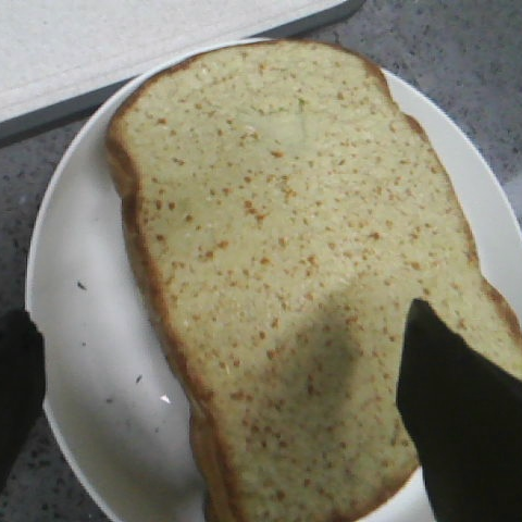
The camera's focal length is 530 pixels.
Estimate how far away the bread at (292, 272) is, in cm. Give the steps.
Actual span ≈ 13.6 cm
Endpoints: (186, 61), (400, 486)
Span in the image = √((400 - 186)² + (486 - 61)²) = 476 px
Depth = focal length × actual span / span in the image = 530 × 13.6 / 476 = 15.1 cm
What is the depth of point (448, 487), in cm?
8.7
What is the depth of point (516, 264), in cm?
20.7
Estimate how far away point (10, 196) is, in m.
0.17
